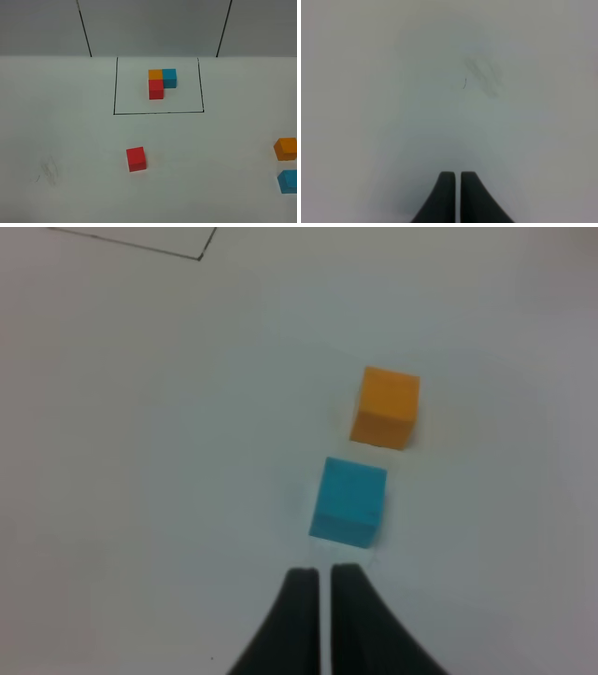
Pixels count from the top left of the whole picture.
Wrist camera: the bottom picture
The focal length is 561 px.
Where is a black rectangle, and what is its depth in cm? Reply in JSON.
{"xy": [201, 255], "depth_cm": 51.3}
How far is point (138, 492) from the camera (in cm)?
37.4
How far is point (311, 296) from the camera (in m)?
0.498
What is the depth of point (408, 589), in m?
0.355
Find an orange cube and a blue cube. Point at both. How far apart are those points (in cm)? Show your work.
Orange cube: at (385, 407), depth: about 38.5 cm
Blue cube: at (348, 498), depth: about 34.8 cm
Difference in the image plane: about 6.6 cm
Depth difference = 38.5 - 34.8 = 3.7 cm
Straight-line distance = sqrt(difference in the image plane^2 + depth difference^2) = sqrt(6.6^2 + 3.7^2) = 7.6 cm
